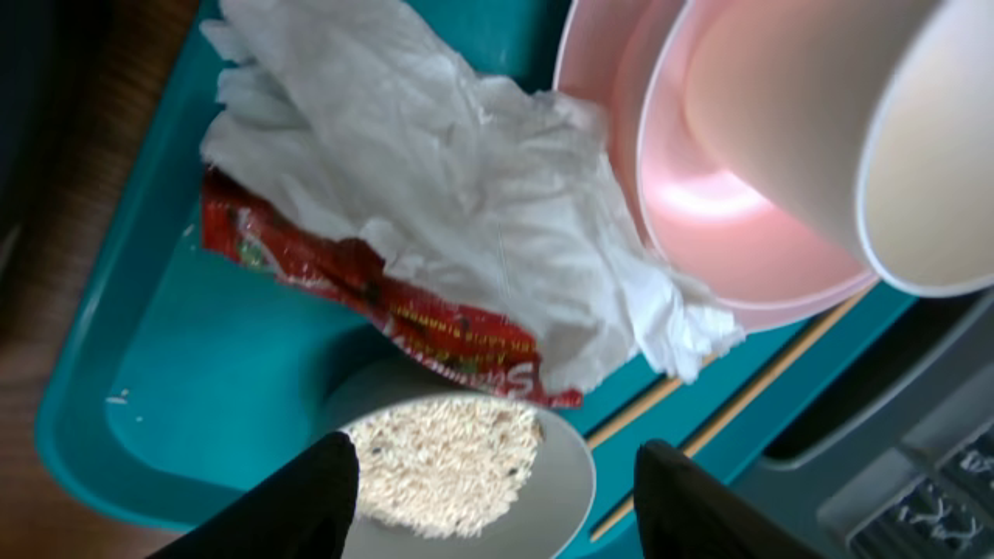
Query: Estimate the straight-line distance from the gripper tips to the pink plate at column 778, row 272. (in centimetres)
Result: roughly 13.4 cm
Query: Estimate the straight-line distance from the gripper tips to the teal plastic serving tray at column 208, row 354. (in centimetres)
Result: roughly 14.1 cm
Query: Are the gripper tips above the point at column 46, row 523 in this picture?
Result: yes
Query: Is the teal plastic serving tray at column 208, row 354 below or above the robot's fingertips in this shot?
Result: above
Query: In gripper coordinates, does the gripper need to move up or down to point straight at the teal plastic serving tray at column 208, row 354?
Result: down
